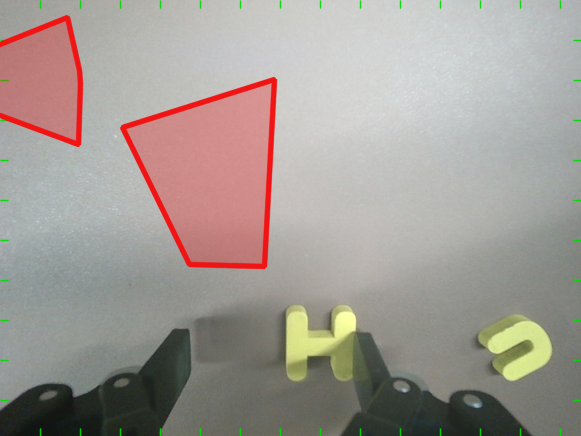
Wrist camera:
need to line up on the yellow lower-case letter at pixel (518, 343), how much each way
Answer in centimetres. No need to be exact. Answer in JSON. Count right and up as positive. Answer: {"right_cm": 11, "up_cm": 1}
